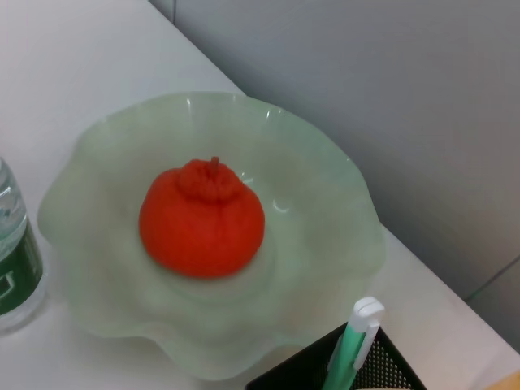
(1) After a horizontal flip of this frame, like a selfie preview, where would the bottle at [12, 259] appear: left or right?
Solution: right
(2) If the orange at [202, 219] rested centered on top of the pale-green fruit plate at [325, 187], would it hide the pale-green fruit plate at [325, 187] from a camera looking straight down?
Solution: no
(3) After a horizontal mirror of the image, is the bottle at [12, 259] found to the right or left of the orange at [202, 219]?
Solution: right
